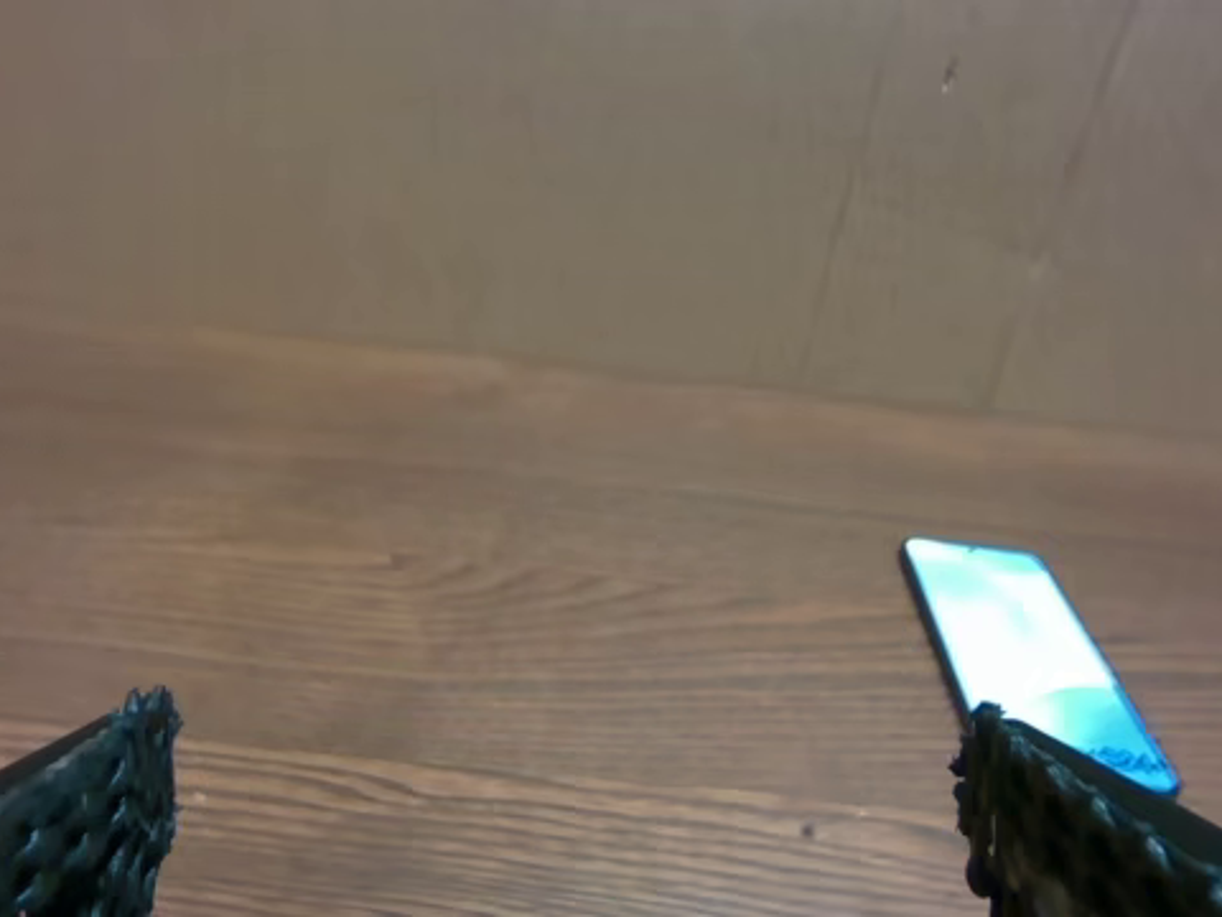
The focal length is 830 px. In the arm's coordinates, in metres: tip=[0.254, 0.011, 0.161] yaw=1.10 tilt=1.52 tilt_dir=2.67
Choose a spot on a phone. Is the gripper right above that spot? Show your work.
Phone: at (1024, 663)
Where the gripper would land: below the picture
Offset right in the picture: about 0.220 m
Offset up in the picture: about 0.211 m
Picture right, in the arm's axes = (cos(yaw), sin(yaw)) = (cos(1.10), sin(1.10)) = (0.454, 0.891)
Picture up, in the arm's axes = (-sin(yaw), cos(yaw)) = (-0.891, 0.454)
Move = offset right * picture right + offset up * picture up = 0.220 * (0.454, 0.891) + 0.211 * (-0.891, 0.454) = (-0.088, 0.292) m
New position = tip + move = (0.254, 0.011) + (-0.088, 0.292) = (0.166, 0.303) m
Distance to move = sqrt((-0.088)^2 + 0.292^2) = 0.305 m
Lined up (within 0.02 m)? 0.305 >= 0.02, so no
